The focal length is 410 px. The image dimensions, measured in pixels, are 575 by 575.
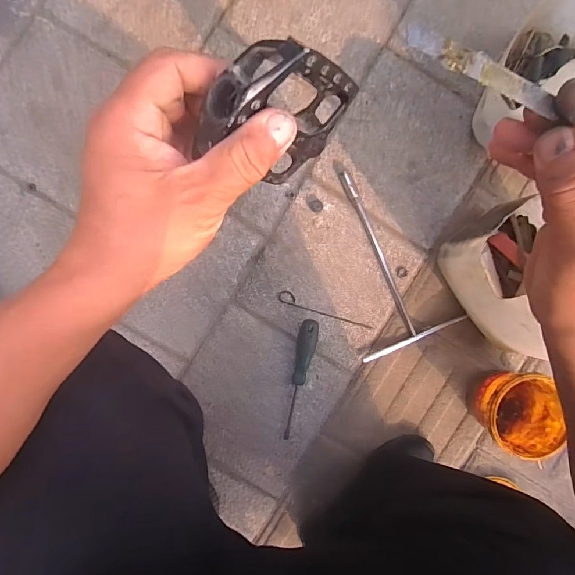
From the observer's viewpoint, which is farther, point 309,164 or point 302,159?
point 309,164

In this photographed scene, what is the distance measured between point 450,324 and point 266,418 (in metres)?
0.355

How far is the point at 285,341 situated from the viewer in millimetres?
700

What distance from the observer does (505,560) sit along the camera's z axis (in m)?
0.319

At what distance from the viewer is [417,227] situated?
0.692 metres

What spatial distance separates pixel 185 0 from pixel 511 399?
33.79 inches

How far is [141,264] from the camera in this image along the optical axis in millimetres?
236

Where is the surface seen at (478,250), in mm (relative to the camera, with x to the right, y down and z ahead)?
(255, -48, 535)

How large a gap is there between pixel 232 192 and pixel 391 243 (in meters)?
0.508

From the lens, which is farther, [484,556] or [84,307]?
[484,556]

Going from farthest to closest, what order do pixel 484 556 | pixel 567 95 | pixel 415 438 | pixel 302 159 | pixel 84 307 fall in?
pixel 415 438 > pixel 484 556 > pixel 302 159 > pixel 84 307 > pixel 567 95

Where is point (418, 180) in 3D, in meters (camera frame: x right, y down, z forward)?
(0.223, -0.180, 0.693)

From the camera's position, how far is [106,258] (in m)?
0.230

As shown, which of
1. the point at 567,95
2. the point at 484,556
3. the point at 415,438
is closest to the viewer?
the point at 567,95

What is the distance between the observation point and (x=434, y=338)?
2.278 feet

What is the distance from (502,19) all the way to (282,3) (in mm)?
364

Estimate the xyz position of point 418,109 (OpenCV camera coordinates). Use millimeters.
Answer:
(223, -300, 700)

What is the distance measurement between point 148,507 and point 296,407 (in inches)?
13.99

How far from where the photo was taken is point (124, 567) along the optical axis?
1.146 feet

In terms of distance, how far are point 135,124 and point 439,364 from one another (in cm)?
62.4

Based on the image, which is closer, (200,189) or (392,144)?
(200,189)

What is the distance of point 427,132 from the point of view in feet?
2.280

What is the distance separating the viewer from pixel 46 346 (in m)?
0.241
